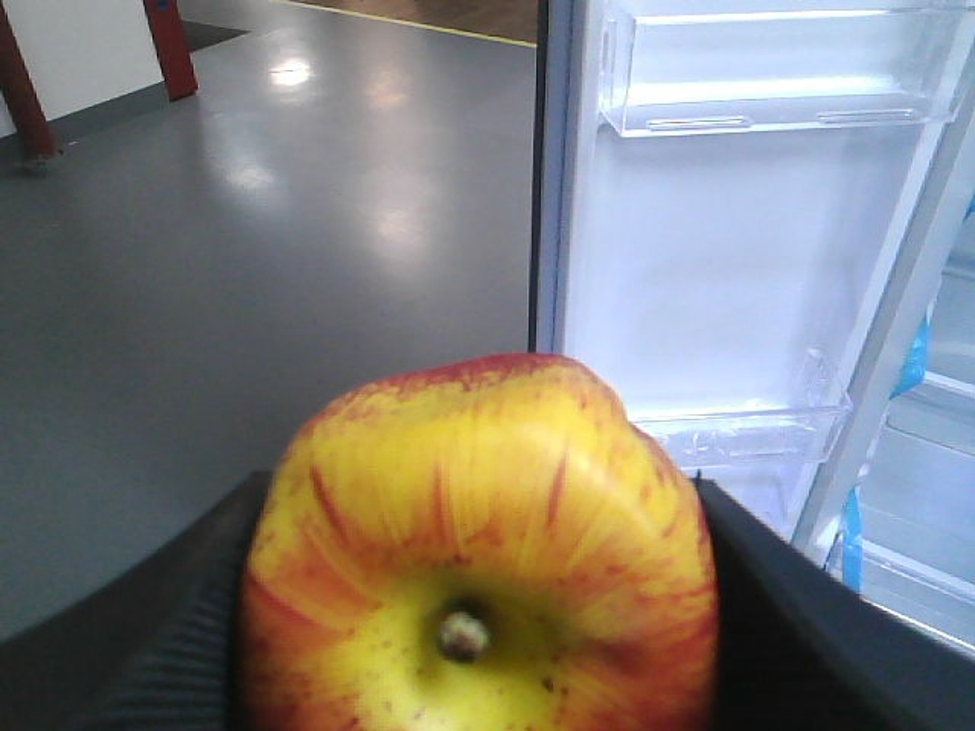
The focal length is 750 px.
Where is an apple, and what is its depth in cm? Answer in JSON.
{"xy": [479, 556], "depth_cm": 8.6}
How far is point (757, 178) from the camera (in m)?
0.703
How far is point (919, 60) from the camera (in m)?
0.623
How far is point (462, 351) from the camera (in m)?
2.118
